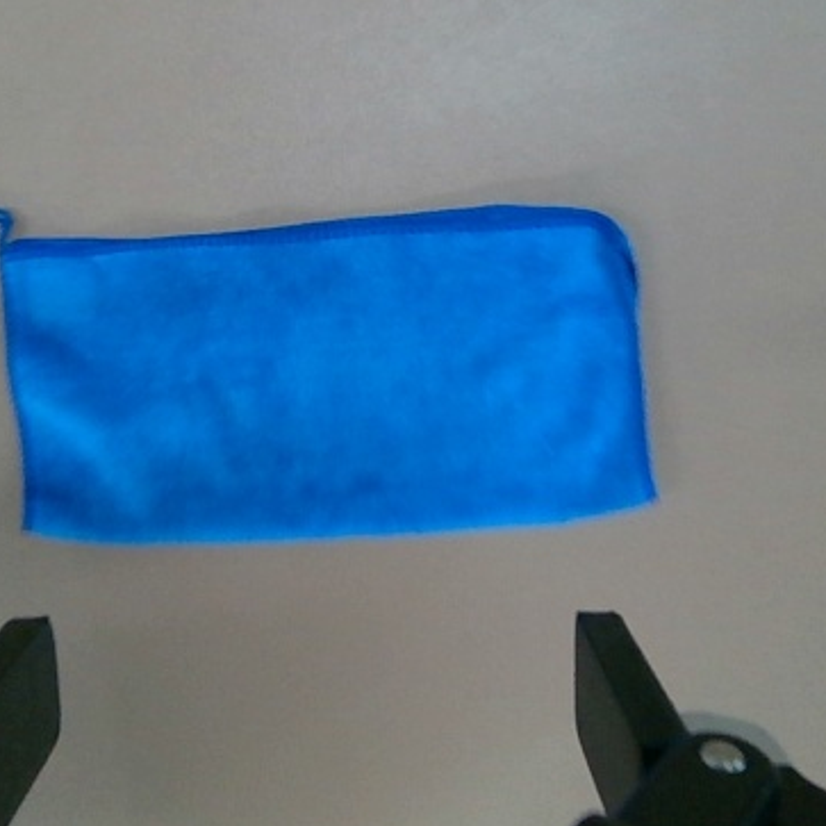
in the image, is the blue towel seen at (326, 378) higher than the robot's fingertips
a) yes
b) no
a) yes
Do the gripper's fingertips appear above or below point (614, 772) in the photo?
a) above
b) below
a) above
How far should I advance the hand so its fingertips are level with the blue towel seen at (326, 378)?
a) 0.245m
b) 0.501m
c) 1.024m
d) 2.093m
a) 0.245m
